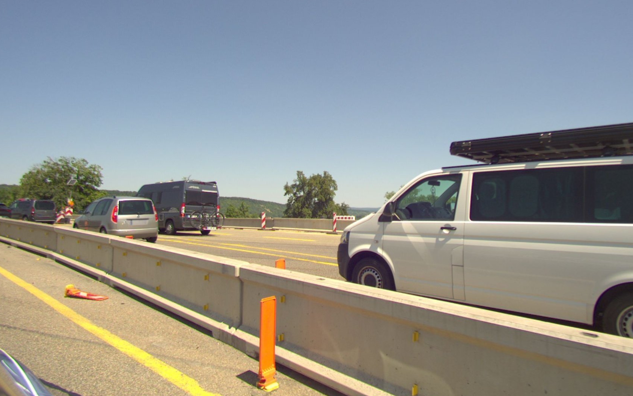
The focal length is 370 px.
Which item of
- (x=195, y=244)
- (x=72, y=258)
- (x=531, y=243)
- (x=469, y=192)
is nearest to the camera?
(x=531, y=243)

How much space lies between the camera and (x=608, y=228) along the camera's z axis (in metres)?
3.50

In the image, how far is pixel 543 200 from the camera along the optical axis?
395cm

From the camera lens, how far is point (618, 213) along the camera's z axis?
3.48m

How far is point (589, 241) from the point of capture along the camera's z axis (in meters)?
3.58

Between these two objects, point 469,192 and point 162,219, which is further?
point 162,219

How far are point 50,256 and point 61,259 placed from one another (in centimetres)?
85

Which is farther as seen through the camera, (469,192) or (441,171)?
(441,171)

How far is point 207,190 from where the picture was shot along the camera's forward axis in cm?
1707

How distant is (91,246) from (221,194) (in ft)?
34.0

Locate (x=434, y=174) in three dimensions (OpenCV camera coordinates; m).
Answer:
(1.56, -0.30, 4.91)

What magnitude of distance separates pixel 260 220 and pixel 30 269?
54.7 ft

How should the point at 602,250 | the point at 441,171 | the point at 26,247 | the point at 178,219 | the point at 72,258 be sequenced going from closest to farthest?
1. the point at 602,250
2. the point at 441,171
3. the point at 72,258
4. the point at 26,247
5. the point at 178,219

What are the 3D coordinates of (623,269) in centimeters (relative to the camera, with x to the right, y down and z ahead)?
(279, 63, 338)

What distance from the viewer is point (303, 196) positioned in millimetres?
71463

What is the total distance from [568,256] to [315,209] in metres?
74.8

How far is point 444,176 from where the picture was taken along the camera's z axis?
4736 millimetres

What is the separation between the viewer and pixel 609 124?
364cm

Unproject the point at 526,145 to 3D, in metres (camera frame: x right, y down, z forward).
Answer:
(2.37, -0.58, 4.18)

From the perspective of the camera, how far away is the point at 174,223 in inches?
654

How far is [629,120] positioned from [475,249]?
1.87m

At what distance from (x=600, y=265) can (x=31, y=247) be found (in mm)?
12872

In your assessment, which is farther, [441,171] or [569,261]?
[441,171]
